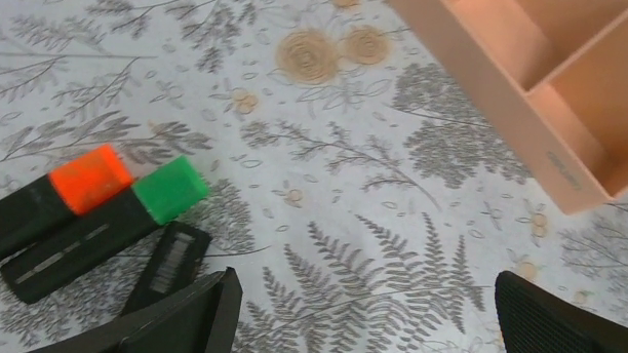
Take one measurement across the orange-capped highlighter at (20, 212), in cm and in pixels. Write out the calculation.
Actual span ≈ 2.6 cm
Endpoints: (11, 194), (36, 240)
Span in pixels = √((36 − 11)² + (240 − 194)²) = 52 px
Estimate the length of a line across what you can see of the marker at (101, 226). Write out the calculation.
Actual span ≈ 2.4 cm
Endpoints: (92, 211), (117, 252)
Span in pixels = √((117 − 92)² + (252 − 211)²) = 48 px
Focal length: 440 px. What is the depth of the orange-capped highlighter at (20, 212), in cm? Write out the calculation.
Depth = focal length × actual span ÷ span in pixels = 440 × 2.6 ÷ 52 = 22.0 cm
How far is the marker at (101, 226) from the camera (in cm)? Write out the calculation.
Depth = focal length × actual span ÷ span in pixels = 440 × 2.4 ÷ 48 = 22.0 cm
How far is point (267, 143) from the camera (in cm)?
26.7
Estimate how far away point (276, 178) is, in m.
0.264
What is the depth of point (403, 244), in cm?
27.3
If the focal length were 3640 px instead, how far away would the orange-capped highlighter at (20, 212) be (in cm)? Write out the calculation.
Depth = focal length × actual span ÷ span in pixels = 3640 × 2.6 ÷ 52 = 182.0 cm
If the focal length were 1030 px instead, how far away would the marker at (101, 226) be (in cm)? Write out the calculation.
Depth = focal length × actual span ÷ span in pixels = 1030 × 2.4 ÷ 48 = 51.5 cm
